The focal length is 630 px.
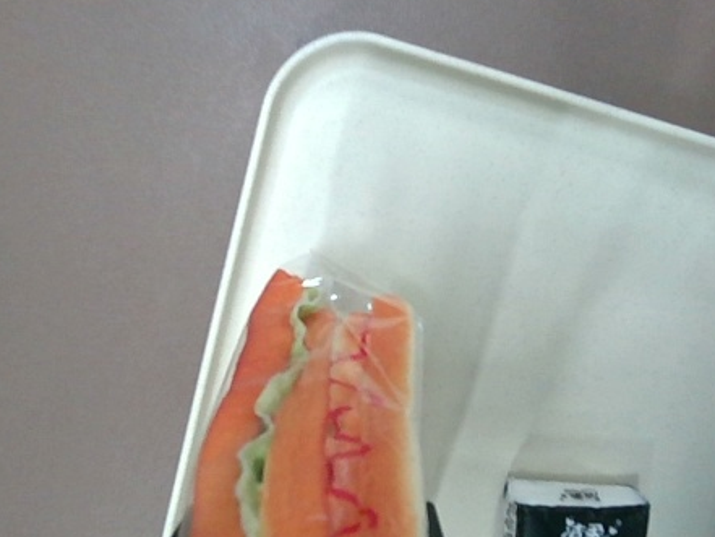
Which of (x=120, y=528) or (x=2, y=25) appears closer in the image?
(x=2, y=25)

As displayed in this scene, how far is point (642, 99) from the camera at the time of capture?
0.24m

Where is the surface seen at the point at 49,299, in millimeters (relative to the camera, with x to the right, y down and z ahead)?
(-124, 13, 250)

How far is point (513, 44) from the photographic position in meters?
0.23

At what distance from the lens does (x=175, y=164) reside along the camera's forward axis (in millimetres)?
241

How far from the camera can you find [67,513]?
0.27m

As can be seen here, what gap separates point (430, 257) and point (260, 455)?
0.14 meters

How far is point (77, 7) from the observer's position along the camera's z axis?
0.762 feet

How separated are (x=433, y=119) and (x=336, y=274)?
0.224 feet

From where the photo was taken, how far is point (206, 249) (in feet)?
0.81

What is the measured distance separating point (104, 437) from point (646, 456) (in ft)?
0.75

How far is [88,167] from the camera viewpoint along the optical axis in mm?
242

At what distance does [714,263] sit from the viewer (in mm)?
243

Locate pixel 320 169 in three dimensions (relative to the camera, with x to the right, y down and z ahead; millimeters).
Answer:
(-14, -37, 237)

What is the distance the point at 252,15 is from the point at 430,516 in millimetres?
184

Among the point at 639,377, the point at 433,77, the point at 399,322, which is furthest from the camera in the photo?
the point at 639,377

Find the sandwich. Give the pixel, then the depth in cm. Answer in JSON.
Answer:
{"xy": [310, 474], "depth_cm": 11.7}

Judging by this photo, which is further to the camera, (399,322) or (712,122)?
(712,122)
